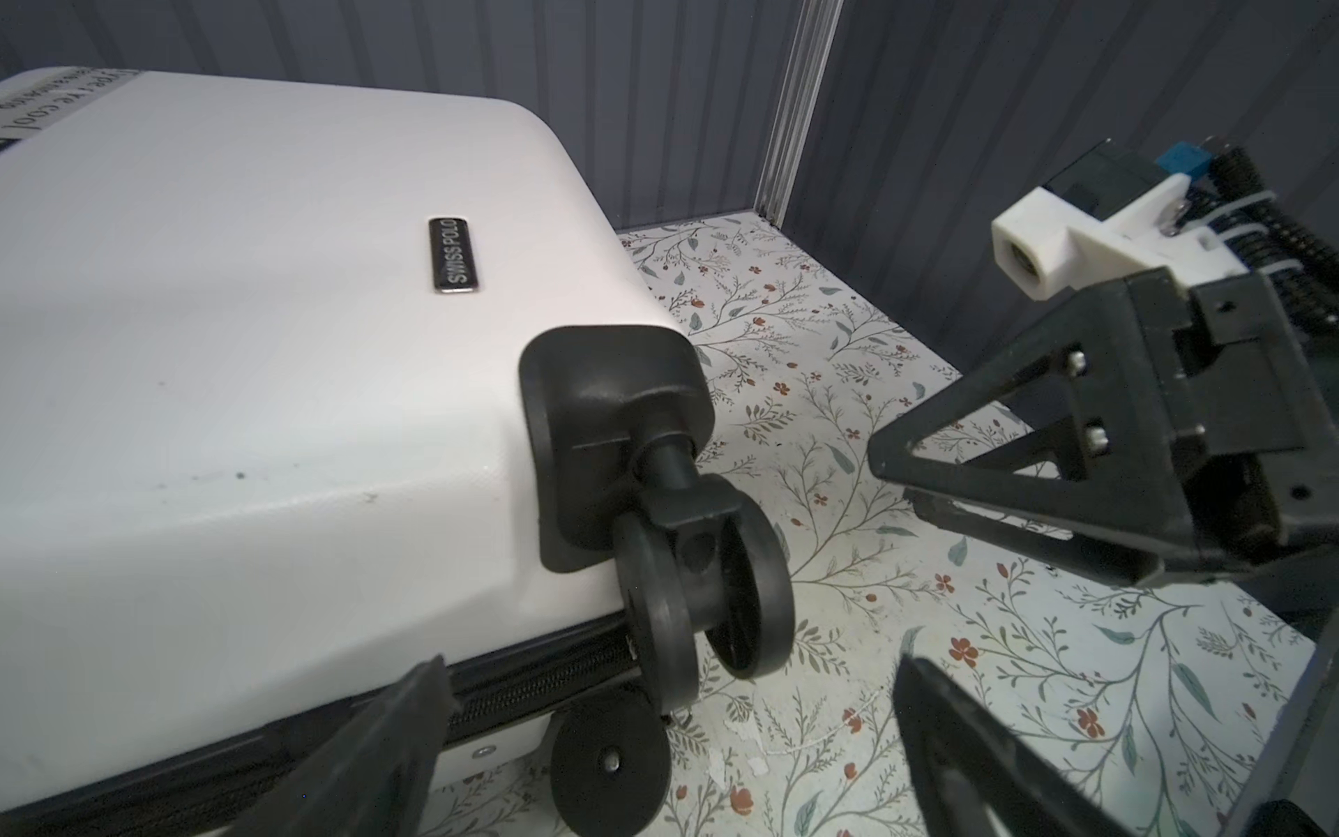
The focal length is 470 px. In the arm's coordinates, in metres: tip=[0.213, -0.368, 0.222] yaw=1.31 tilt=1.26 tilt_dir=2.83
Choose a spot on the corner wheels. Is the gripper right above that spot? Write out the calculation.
Corner wheels: pixel (696, 602)
Going straight down, the gripper lands at: (617, 819)
Gap right in the image ≈ 0.014 m
Gap up in the image ≈ 0.033 m
Image right, in the arm's axes = (cos(yaw), sin(yaw)) = (cos(1.31), sin(1.31)) = (0.258, 0.966)
Image up, in the arm's axes = (-sin(yaw), cos(yaw)) = (-0.966, 0.258)
Move = gap right · image right + gap up · image up = 0.014 · (0.258, 0.966) + 0.033 · (-0.966, 0.258) = (-0.028, 0.022) m
Target = tip + move = (0.213, -0.368) + (-0.028, 0.022) = (0.185, -0.346) m
Distance to move = √((-0.028)² + 0.022²) = 0.036 m
Lined up (within 0.02 m)? 0.036 ≥ 0.02, so no
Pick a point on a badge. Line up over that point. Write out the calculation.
Badge: pixel (452, 255)
Going straight down, the gripper lands at: (617, 819)
Gap right in the image ≈ -0.080 m
Gap up in the image ≈ 0.134 m
Image right, in the arm's axes = (cos(yaw), sin(yaw)) = (cos(1.31), sin(1.31)) = (0.258, 0.966)
Image up, in the arm's axes = (-sin(yaw), cos(yaw)) = (-0.966, 0.258)
Move = gap right · image right + gap up · image up = -0.080 · (0.258, 0.966) + 0.134 · (-0.966, 0.258) = (-0.150, -0.043) m
Target = tip + move = (0.213, -0.368) + (-0.150, -0.043) = (0.063, -0.411) m
Distance to move = √((-0.150)² + (-0.043)²) = 0.156 m
Lined up before moving (within 0.02 m)? 0.156 ≥ 0.02, so no
